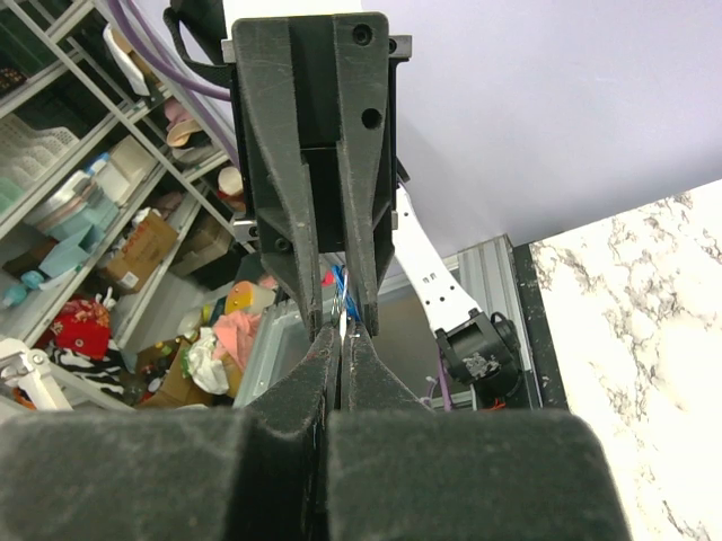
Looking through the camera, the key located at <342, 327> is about 14.0 centimetres away.
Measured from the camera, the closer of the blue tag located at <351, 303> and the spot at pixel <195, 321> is the blue tag located at <351, 303>.
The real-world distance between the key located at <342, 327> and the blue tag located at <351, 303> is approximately 1.1 centimetres.
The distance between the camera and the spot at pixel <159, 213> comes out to 238.5 centimetres.
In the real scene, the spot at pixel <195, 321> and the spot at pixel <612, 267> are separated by 239.8 centimetres, point to point.
